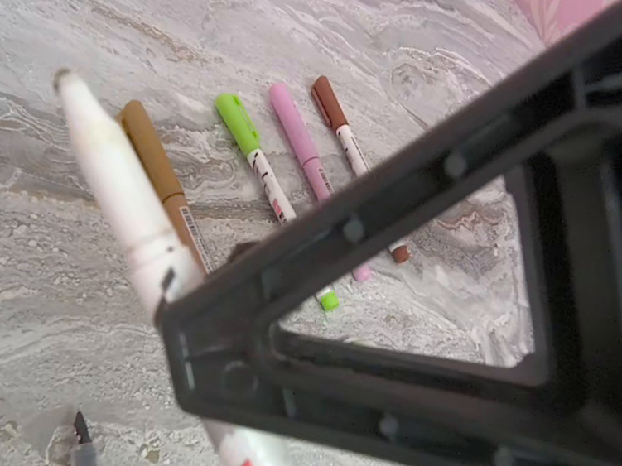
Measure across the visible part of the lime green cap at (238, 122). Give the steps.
True span ≈ 3.8 cm
Opposite edges: (223, 94), (253, 151)
Apparent span = √((253 - 223)² + (151 - 94)²) = 64 px
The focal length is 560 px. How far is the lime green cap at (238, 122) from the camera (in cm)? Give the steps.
Distance = focal length × true span / apparent span = 560 × 3.8 / 64 = 33.2 cm
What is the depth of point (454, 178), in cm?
7.0
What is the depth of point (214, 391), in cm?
8.3
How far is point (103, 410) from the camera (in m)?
0.230
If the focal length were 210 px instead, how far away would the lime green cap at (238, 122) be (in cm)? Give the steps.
Distance = focal length × true span / apparent span = 210 × 3.8 / 64 = 12.5 cm
